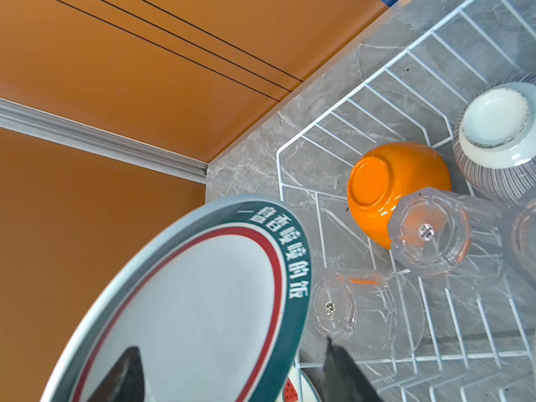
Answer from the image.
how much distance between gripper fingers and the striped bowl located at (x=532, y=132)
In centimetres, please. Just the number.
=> 30.1
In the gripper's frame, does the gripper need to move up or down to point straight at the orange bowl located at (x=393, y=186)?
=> down
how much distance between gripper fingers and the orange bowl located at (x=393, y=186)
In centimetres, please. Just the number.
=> 31.9
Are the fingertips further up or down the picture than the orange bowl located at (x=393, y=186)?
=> down
